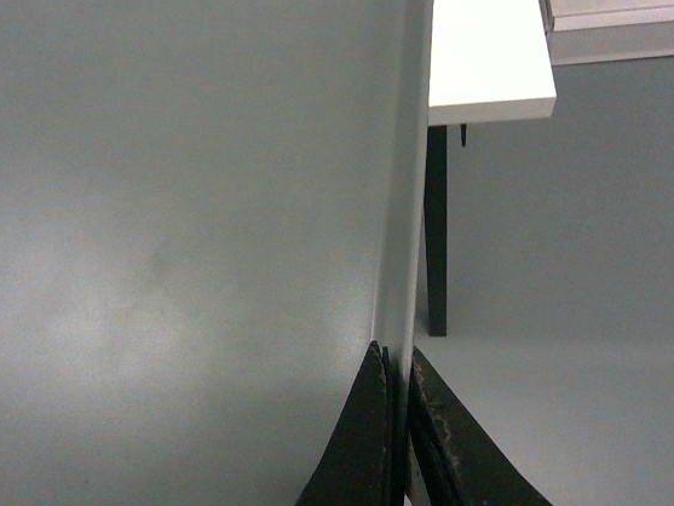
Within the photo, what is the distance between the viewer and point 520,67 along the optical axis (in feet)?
1.085

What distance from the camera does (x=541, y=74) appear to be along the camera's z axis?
330 mm

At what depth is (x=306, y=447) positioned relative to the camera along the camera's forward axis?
10.3 centimetres

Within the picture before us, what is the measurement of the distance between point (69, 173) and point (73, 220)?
0.053 feet

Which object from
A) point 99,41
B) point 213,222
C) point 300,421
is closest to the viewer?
point 300,421

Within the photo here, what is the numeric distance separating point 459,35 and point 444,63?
3.0cm

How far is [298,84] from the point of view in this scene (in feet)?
0.465

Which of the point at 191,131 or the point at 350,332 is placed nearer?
the point at 350,332

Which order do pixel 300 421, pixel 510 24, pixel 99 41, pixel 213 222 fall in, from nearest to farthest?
pixel 300 421
pixel 213 222
pixel 99 41
pixel 510 24

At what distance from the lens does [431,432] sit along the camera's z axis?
0.074 metres

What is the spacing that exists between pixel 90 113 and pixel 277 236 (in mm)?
77

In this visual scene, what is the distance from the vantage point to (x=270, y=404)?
108 millimetres

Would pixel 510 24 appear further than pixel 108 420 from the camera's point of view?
Yes

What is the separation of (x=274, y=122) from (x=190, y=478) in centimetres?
9.3

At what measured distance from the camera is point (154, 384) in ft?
0.373

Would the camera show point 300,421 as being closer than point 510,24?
Yes

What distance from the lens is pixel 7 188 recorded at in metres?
0.143

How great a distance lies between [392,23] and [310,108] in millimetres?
38

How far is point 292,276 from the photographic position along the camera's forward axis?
11.8 cm

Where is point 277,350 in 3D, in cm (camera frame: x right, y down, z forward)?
(-1.4, 2.2, 11.2)

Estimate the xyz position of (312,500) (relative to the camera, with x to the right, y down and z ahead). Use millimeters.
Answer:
(-3, 32, 62)

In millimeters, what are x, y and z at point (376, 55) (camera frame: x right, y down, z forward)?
(12, -58, 141)

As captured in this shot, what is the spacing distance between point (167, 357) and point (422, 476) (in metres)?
0.067
